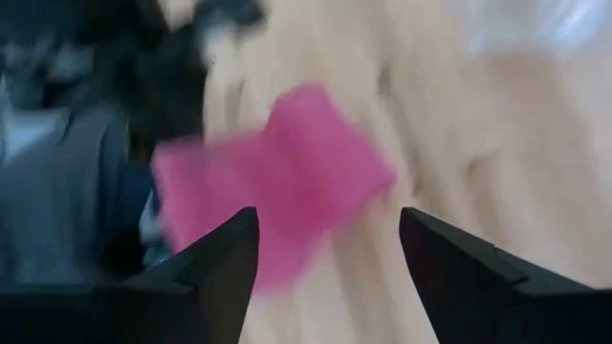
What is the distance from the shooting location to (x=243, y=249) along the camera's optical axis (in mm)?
82

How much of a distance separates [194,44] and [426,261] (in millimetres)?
187

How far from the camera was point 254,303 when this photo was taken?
33.3 cm

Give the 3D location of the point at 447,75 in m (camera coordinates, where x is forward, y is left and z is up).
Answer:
(0.282, -0.130, 0.087)

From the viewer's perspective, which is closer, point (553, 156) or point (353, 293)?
point (553, 156)

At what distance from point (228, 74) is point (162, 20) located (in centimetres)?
17.8

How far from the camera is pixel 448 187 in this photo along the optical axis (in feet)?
0.900

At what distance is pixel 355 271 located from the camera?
29.8 centimetres

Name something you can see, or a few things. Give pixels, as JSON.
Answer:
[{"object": "bandage", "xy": [286, 182]}]

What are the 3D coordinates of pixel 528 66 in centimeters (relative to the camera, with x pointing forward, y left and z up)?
(25.9, -18.9, 8.8)

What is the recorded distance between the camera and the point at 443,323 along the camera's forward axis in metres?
0.080

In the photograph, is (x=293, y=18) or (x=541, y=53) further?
(x=293, y=18)

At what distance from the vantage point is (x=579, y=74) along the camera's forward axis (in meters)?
0.246

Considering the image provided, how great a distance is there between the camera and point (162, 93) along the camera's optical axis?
20.5cm

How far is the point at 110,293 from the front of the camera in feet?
0.114

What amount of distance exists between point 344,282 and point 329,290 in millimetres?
18

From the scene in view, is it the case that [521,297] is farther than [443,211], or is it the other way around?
[443,211]

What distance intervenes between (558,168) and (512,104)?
63 mm
